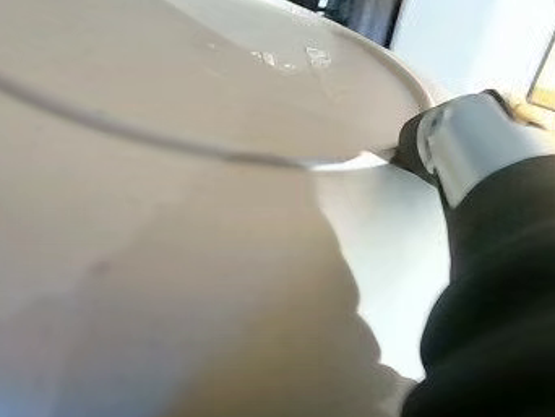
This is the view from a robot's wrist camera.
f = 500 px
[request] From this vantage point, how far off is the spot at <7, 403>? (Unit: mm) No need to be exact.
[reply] 73
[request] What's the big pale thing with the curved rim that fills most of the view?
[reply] A large, light-coloured round container
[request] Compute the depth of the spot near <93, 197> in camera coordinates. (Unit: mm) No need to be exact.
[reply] 87
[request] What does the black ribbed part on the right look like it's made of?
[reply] It looks like rubber or soft plastic.
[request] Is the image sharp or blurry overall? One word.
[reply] Blurry
